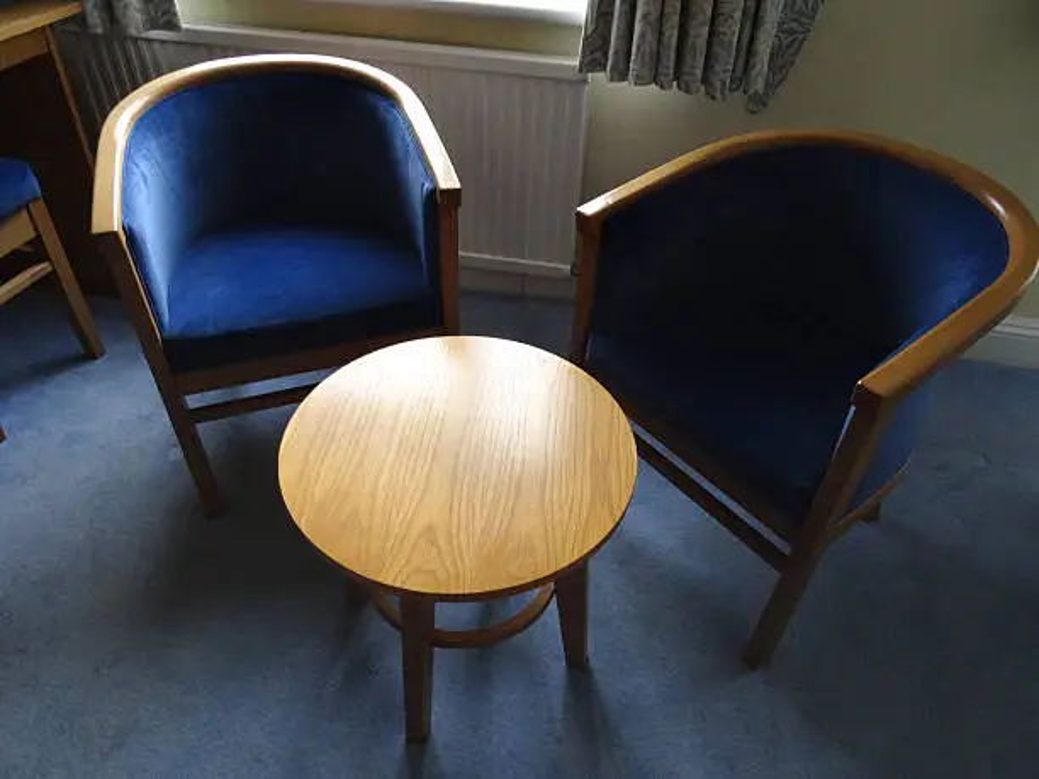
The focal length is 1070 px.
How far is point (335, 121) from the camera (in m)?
2.10
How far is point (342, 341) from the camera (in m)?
1.93
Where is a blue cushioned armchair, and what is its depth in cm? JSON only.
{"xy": [274, 228], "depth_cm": 213.5}
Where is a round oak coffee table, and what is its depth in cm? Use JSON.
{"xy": [459, 489], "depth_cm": 151.7}
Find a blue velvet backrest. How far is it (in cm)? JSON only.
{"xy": [798, 265], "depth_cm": 185.2}
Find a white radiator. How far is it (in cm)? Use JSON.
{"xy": [462, 102], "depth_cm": 232.1}
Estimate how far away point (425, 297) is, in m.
1.93
